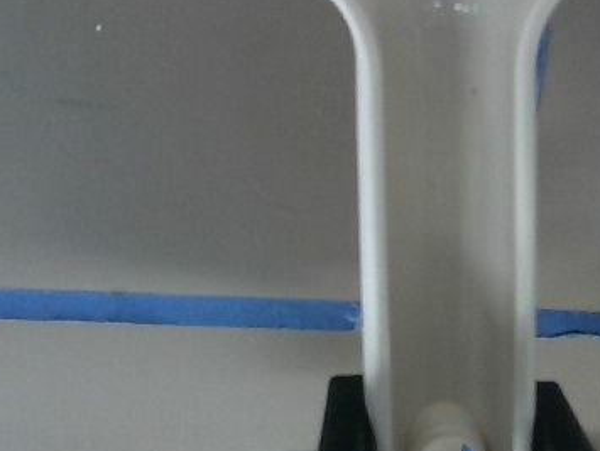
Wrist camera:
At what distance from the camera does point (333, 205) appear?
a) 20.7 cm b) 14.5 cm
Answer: a) 20.7 cm
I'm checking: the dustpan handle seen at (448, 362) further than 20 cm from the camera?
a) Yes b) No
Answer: b) No
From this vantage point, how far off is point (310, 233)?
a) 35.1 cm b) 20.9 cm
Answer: b) 20.9 cm
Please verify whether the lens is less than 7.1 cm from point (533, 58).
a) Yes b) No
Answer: b) No
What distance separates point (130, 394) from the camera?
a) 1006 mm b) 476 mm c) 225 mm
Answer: c) 225 mm
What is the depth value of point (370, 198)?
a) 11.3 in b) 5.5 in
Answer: b) 5.5 in
